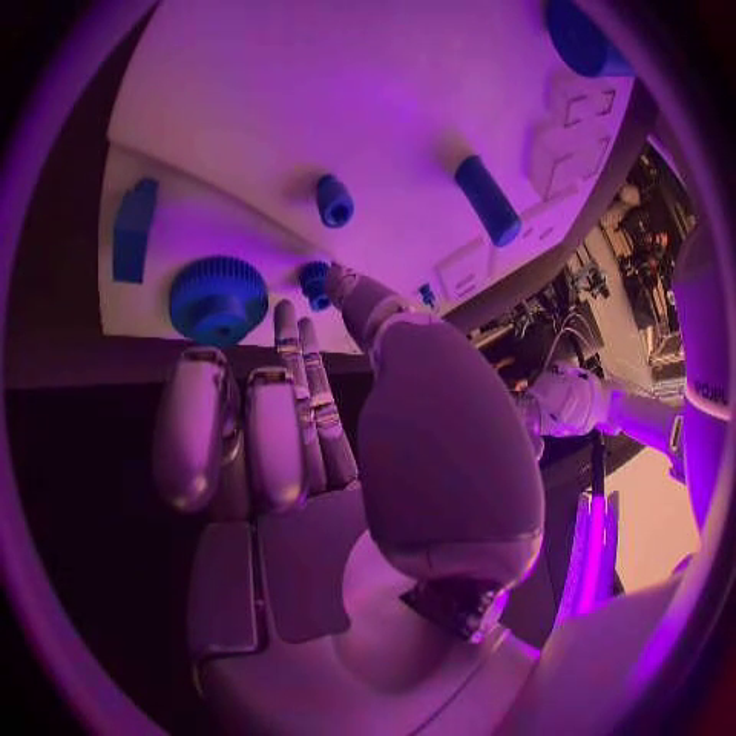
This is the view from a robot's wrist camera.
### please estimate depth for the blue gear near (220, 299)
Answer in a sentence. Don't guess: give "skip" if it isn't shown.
Seen from the camera, the blue gear near (220, 299) lies at a depth of 90 mm.

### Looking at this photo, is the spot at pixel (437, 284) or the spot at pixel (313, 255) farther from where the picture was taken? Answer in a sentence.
Between the spot at pixel (437, 284) and the spot at pixel (313, 255), the more distant from the lens is the spot at pixel (437, 284).

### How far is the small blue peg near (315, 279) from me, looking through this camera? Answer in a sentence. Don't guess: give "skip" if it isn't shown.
The small blue peg near (315, 279) appears at a camera distance of 114 mm.

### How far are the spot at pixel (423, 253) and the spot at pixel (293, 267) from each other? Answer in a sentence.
distance from the spot at pixel (423, 253) to the spot at pixel (293, 267) is roughly 102 mm

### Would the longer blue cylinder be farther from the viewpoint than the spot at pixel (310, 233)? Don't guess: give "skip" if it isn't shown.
no

